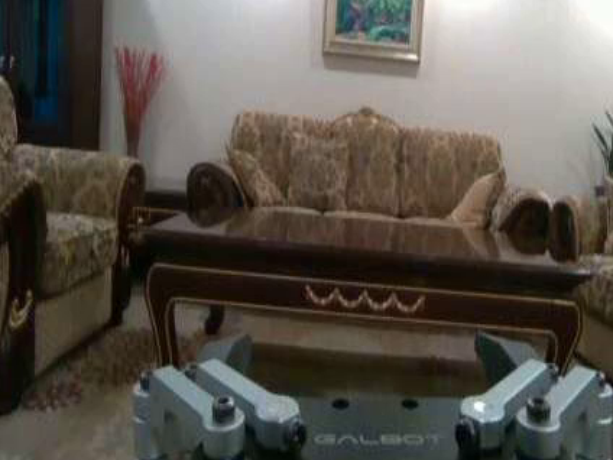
> Roughly how far is the spot at 344,22 from the spot at 382,60 in the actual scene? Roughly is fine.
0.4 meters
> Estimate the distance between the camera and the spot at 344,22. Roughly is fine.
3.6 meters
> Give me the range from the camera to the spot at 182,164. Roughly is fine.
3.9 meters
> Where along the depth axis is the spot at 573,236, counting from the camera? Roughly is fine.
2.5 meters
